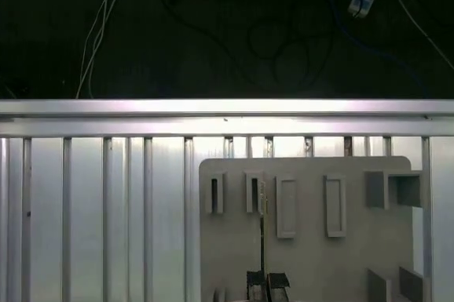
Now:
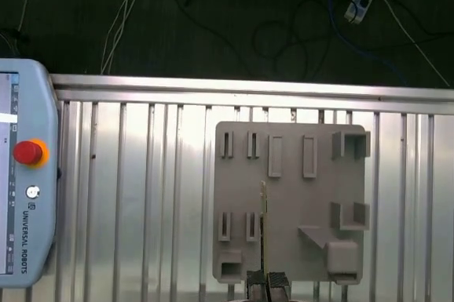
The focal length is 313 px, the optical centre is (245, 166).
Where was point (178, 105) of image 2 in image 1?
[145, 137]
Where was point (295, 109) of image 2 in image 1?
[311, 136]
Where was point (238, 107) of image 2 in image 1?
[230, 137]
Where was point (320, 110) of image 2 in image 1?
[347, 136]
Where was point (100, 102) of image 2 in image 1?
[34, 137]
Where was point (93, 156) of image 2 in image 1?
[28, 213]
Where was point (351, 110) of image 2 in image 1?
[389, 136]
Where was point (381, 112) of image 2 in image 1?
[431, 136]
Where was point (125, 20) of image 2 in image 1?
[105, 22]
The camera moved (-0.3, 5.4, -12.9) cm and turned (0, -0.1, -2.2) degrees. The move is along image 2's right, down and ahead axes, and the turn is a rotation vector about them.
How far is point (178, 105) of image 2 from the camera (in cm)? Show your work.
Same point in image 1: (145, 137)
Lens distortion: small
With the camera's turn undone = (145, 137) rotated by (0, 0.1, 2.2) degrees = (147, 133)
Shift in x = 147 - 178 = -31 px
Pixels from centre = 147 - 245 = -98 px
Depth = (focal length * move right - pixels from centre * move ahead) / shift = (313 * (-0.3) - (-98) * (-12.9)) / (-31) = (-93.9 - 1264.2) / (-31) = -1358.1 / (-31) = 43.8 cm
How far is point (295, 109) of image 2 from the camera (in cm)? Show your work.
Same point in image 1: (311, 136)
Lens distortion: small
With the camera's turn undone = (311, 136) rotated by (0, 0.1, 2.2) degrees = (313, 139)
Shift in y = 139 - 109 = 30 px
Pixels from centre = 139 - 166 = -27 px
Depth = (focal length * move down - pixels from centre * move ahead) / shift = (313 * 5.4 - (-27) * (-12.9)) / 30 = (1690.2 - 348.3) / 30 = 1341.9 / 30 = 44.7 cm
